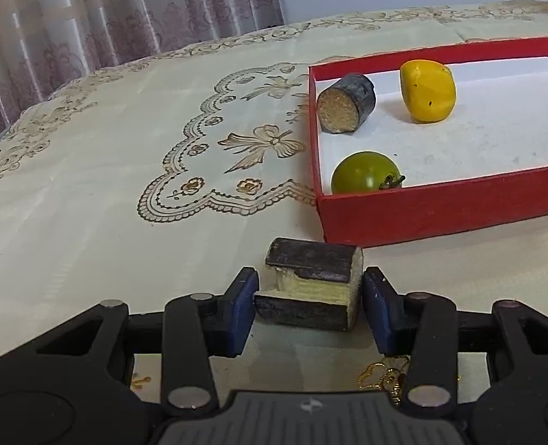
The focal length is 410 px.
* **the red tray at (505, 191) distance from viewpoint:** 16.3 cm
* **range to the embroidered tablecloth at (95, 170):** 33.4 cm
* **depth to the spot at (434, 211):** 17.4 cm
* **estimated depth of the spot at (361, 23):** 53.1 cm
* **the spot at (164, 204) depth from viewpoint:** 26.7 cm
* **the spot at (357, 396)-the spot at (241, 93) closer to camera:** the spot at (357, 396)
